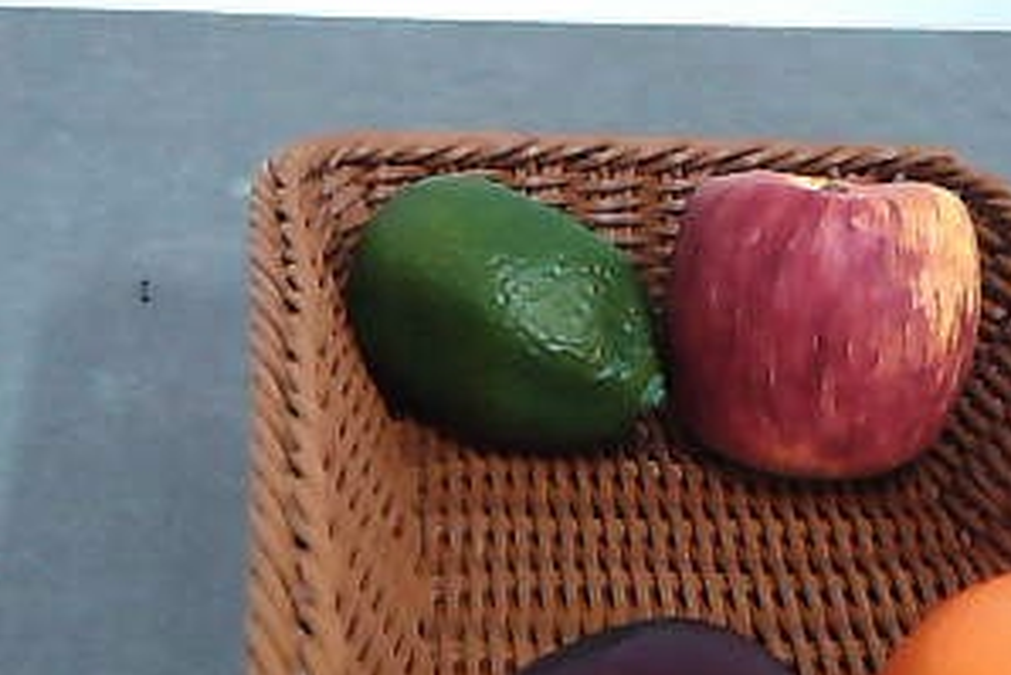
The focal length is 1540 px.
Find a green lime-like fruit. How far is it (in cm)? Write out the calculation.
Pixel: (500, 317)
Edge pixels: (358, 252), (662, 395)
Span in pixels = √((662 - 358)² + (395 - 252)²) = 336 px
True span ≈ 8.1 cm
Depth = focal length · true span / span in pixels = 1540 · 8.1 / 336 = 37.1 cm
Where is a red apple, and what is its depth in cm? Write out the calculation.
Pixel: (826, 293)
Edge pixels: (671, 318), (976, 335)
Span in pixels = √((976 - 671)² + (335 - 318)²) = 305 px
True span ≈ 6.7 cm
Depth = focal length · true span / span in pixels = 1540 · 6.7 / 305 = 33.8 cm
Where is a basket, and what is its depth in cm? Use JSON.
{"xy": [418, 564], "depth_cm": 33.5}
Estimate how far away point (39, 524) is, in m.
0.362
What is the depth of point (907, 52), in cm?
71.4
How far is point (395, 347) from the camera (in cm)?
37.1
